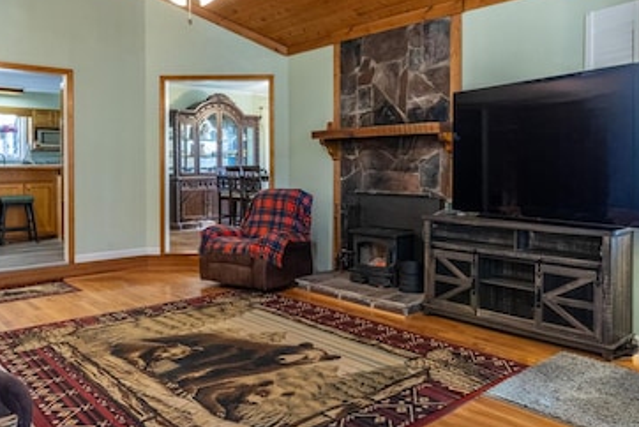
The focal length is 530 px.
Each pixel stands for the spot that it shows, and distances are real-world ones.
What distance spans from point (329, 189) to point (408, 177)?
1.13m

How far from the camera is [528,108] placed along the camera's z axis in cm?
372

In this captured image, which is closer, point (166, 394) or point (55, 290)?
point (166, 394)

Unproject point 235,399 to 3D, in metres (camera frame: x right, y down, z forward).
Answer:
(-0.43, 0.95, 2.85)

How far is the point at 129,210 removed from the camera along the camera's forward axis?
20.1 ft

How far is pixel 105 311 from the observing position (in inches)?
176

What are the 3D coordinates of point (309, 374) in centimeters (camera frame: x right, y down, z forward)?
(-6, 91, 316)

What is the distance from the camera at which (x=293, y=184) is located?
6338 millimetres

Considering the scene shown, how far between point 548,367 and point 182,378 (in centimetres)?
214

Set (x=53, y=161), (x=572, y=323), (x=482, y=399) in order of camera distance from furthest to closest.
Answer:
(x=53, y=161) → (x=572, y=323) → (x=482, y=399)

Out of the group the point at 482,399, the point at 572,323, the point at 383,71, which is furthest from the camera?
the point at 383,71

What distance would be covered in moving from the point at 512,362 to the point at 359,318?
50.5 inches

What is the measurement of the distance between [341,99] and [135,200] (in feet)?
8.73

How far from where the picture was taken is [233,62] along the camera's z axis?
613 centimetres

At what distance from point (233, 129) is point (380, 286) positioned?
5.88 m

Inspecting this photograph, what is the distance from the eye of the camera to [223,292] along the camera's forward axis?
5133 millimetres

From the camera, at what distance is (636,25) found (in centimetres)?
340

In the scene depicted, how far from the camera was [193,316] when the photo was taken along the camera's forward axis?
14.0ft

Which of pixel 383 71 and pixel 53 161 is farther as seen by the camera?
pixel 53 161

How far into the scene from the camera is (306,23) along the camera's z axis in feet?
18.0

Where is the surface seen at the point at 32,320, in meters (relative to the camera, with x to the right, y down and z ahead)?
(-2.24, 0.82, 4.24)

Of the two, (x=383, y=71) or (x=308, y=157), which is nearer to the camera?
(x=383, y=71)

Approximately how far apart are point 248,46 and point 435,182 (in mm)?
2899
